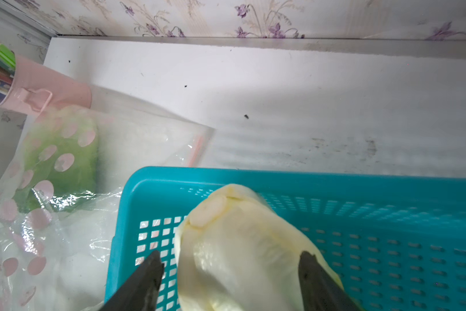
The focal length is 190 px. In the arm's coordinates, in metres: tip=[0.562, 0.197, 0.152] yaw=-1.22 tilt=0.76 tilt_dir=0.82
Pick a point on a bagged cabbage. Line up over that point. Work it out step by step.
Bagged cabbage: at (238, 248)
Spot straight below the gripper: (229, 262)
Gap right in the image ~ 0.006 m
Gap up in the image ~ 0.006 m
Image right, in the arm's axes = (cos(yaw), sin(yaw)) = (cos(-1.22), sin(-1.22)) = (0.344, -0.939)
Image up, in the arm's axes = (-sin(yaw), cos(yaw)) = (0.939, 0.344)
Move = gap right * image right + gap up * image up = 0.006 * (0.344, -0.939) + 0.006 * (0.939, 0.344) = (0.008, -0.004) m
New position = tip + move = (0.562, 0.197) + (0.008, -0.004) = (0.570, 0.193) m
Distance to move = sqrt(0.008**2 + (-0.004)**2) = 0.009 m
Lined up before moving (within 0.02 m)? 0.009 < 0.02, so yes
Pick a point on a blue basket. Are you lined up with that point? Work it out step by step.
Blue basket: at (407, 236)
Spot straight below the gripper: (229, 262)
Gap right in the image ~ 0.117 m
Gap up in the image ~ -0.003 m
Image right, in the arm's axes = (cos(yaw), sin(yaw)) = (cos(-1.22), sin(-1.22)) = (0.344, -0.939)
Image up, in the arm's axes = (-sin(yaw), cos(yaw)) = (0.939, 0.344)
Move = gap right * image right + gap up * image up = 0.117 * (0.344, -0.939) + (-0.003) * (0.939, 0.344) = (0.037, -0.111) m
New position = tip + move = (0.562, 0.197) + (0.037, -0.111) = (0.599, 0.086) m
Distance to move = sqrt(0.037**2 + (-0.111)**2) = 0.117 m
Lined up (within 0.02 m)? 0.117 >= 0.02, so no
